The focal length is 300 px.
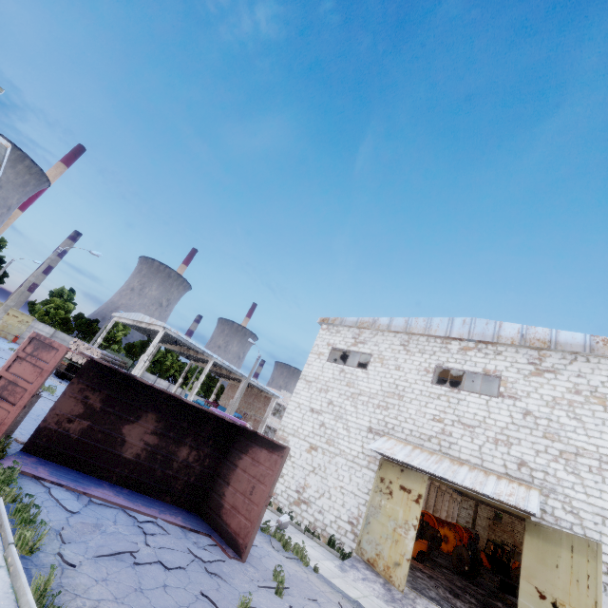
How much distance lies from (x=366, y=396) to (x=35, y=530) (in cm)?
1381

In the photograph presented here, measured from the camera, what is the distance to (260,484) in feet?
30.3

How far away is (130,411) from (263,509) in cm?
522

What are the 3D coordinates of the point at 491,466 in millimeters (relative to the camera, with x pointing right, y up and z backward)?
(7532, -6540, -12203)

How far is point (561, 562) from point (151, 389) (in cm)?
1387

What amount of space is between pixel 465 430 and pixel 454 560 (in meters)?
12.9

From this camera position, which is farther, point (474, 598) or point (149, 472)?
point (474, 598)

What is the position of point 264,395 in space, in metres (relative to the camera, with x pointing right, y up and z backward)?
(-6.00, -13.95, -46.25)

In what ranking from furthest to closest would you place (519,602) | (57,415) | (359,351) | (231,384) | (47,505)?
(231,384) → (359,351) → (519,602) → (57,415) → (47,505)

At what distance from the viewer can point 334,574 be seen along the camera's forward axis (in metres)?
10.7

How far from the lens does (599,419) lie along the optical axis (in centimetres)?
1135

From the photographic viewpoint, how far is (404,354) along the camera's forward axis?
16812mm

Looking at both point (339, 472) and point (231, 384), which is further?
point (231, 384)

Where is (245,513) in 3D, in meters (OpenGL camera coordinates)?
(-1.72, -6.18, -8.97)

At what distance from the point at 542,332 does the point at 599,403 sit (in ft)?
10.9

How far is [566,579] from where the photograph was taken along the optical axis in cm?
884

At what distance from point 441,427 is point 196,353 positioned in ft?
101

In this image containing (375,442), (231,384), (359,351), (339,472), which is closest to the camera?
(375,442)

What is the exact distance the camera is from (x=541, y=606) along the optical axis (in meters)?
9.20

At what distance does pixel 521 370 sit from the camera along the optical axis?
1352 centimetres

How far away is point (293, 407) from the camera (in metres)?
18.7

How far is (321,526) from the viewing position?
14.2 meters

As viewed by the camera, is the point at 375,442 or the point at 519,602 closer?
the point at 519,602
